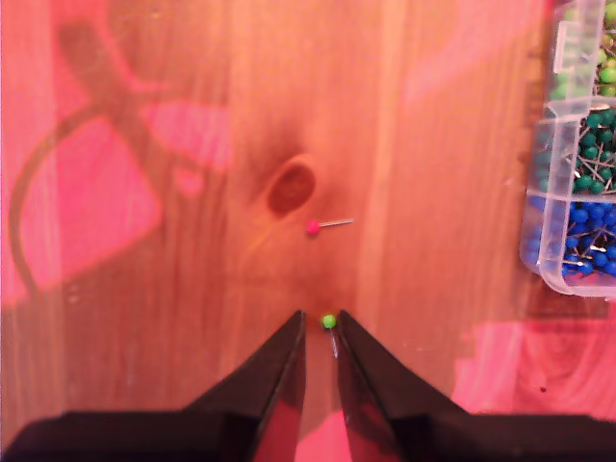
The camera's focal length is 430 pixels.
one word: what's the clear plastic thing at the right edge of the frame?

Box

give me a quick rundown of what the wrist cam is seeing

The camera looks down at a wooden surface under strong pinkish-red light, with shadows on the left. Two ball-headed pins lie loose near the middle, and a clear divided box holding more pins sits at the right edge. Dark gripper fingers come in from the bottom.

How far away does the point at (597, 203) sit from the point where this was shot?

0.122 meters.

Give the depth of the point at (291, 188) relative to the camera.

0.126 meters.

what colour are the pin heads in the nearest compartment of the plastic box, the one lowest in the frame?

Blue

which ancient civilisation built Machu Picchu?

Machu Picchu was built by the Inca in the 15th century.

